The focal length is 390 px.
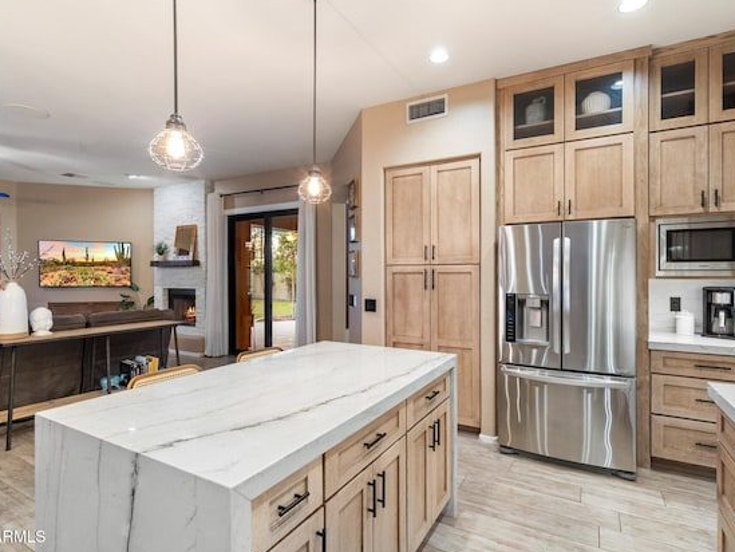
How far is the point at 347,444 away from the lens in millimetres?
1230

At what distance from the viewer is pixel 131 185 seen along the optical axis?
721 centimetres

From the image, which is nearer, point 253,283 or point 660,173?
point 660,173

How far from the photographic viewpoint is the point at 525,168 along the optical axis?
117 inches

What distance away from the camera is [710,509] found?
218 centimetres

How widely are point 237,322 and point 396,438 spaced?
5.55m

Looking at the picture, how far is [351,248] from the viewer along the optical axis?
4.27 meters

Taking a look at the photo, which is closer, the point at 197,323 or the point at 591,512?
the point at 591,512

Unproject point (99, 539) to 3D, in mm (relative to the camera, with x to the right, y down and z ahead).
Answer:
(-700, 689, 1033)

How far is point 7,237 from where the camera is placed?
670 centimetres

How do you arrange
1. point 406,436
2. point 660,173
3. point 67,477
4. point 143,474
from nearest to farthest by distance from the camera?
1. point 143,474
2. point 67,477
3. point 406,436
4. point 660,173

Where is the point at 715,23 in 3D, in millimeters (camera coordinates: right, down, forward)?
(2182, -1580, 2376)

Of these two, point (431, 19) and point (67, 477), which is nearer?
point (67, 477)

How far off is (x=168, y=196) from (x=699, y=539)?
26.1 feet

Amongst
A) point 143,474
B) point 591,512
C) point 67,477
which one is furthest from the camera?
point 591,512

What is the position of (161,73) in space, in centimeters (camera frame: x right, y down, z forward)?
(-162, -159, 310)

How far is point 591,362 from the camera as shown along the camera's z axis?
8.57 feet

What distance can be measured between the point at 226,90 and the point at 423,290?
2419 mm

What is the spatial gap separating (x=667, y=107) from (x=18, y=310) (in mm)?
5195

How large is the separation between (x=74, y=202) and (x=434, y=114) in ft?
23.4

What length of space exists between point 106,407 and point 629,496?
2833mm

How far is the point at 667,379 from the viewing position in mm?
2557

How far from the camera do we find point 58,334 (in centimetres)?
351
